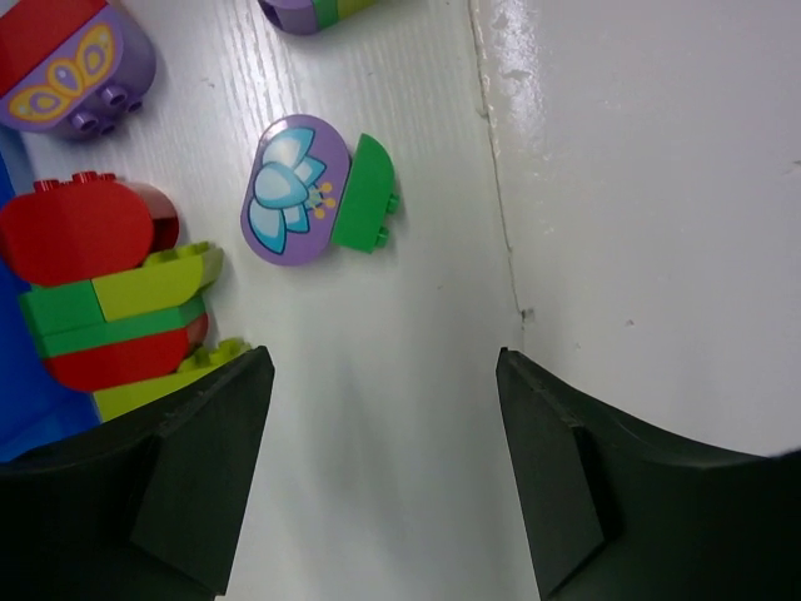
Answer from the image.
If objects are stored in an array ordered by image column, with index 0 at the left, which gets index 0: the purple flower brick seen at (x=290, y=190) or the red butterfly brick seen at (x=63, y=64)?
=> The red butterfly brick.
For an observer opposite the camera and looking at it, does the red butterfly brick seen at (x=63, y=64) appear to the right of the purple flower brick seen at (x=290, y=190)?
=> Yes.
